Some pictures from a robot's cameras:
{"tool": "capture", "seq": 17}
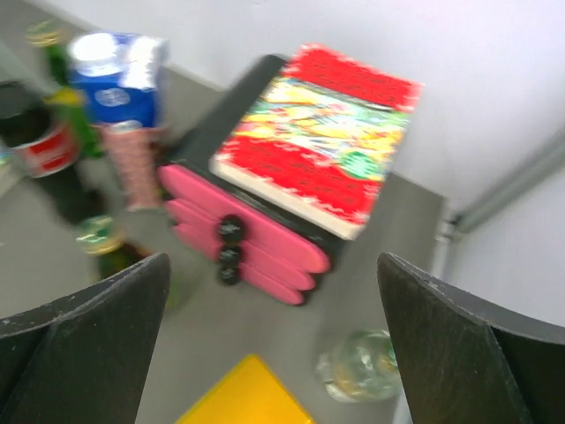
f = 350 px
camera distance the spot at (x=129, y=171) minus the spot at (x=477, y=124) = -0.08 m
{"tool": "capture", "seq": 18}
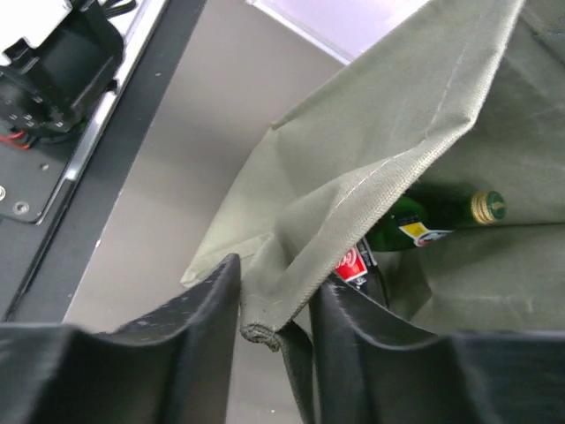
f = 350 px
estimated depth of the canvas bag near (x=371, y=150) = 0.21 m
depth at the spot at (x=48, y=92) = 0.20 m
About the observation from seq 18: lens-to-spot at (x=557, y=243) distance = 0.29 m
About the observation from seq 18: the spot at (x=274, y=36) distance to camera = 0.44 m
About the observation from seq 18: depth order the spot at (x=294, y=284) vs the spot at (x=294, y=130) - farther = the spot at (x=294, y=130)
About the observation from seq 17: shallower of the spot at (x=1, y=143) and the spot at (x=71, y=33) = the spot at (x=1, y=143)
